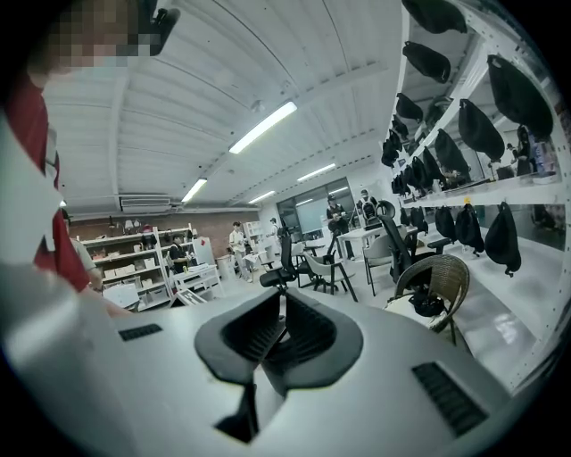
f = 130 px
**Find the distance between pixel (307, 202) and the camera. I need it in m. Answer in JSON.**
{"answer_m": 4.530}

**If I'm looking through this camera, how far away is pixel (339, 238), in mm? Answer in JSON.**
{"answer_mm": 2233}

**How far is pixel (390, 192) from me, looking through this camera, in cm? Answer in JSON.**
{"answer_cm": 367.7}

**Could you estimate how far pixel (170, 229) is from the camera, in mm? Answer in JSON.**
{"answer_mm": 3048}

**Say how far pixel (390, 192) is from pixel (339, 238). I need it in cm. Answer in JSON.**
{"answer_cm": 315.1}

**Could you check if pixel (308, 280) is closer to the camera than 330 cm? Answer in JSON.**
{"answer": true}

